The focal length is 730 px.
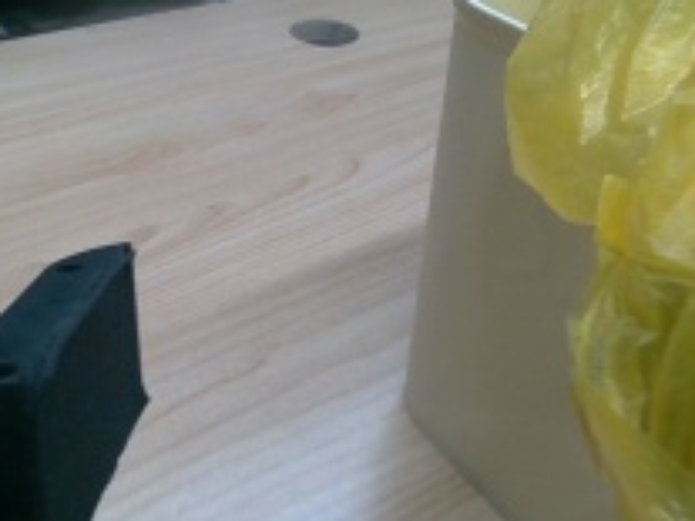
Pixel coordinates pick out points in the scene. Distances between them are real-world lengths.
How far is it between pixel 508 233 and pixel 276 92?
278mm

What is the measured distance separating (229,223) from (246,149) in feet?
0.22

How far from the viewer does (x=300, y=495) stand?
0.23 metres

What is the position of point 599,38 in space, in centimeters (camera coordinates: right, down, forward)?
(3.2, -2.8, 9.6)

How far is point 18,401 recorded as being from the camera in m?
0.07

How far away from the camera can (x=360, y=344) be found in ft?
0.92

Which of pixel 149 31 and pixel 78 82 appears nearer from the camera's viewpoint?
pixel 78 82

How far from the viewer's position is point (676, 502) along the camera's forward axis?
75mm

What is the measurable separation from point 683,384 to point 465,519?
0.17 metres

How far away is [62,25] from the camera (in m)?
2.02

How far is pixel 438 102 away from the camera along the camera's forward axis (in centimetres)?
44.9

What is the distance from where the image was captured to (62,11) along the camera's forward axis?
2.06 meters

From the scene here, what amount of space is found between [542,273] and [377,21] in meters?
0.40

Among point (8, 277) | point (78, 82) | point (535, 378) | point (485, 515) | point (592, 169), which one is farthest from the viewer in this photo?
point (78, 82)

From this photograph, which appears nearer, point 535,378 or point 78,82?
point 535,378

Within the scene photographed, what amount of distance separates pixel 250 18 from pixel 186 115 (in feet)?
0.51

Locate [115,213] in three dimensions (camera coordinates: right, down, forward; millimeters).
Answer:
(-107, -22, 330)

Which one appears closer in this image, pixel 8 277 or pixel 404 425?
pixel 404 425

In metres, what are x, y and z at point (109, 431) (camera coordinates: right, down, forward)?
(-0.029, 0.021, 0.088)

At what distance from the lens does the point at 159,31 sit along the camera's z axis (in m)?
0.50

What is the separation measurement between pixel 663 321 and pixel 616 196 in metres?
0.02

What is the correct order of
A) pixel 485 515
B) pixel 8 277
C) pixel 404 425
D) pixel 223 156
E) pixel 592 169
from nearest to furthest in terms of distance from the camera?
pixel 592 169, pixel 485 515, pixel 404 425, pixel 8 277, pixel 223 156

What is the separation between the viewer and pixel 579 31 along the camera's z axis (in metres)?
0.10
